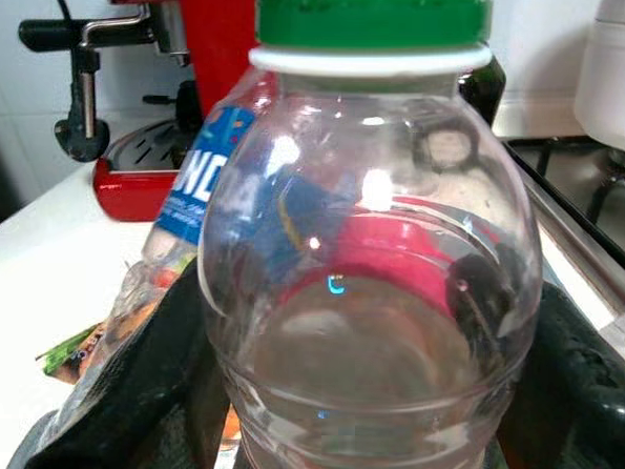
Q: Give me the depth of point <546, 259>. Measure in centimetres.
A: Close to 30 centimetres.
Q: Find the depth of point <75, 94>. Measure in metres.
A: Somewhere near 0.35 metres.
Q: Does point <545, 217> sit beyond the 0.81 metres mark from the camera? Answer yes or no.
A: no
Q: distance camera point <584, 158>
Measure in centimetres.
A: Around 40 centimetres.
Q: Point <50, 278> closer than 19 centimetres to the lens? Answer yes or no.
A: no
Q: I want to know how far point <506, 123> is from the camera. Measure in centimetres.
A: Roughly 49 centimetres from the viewpoint.
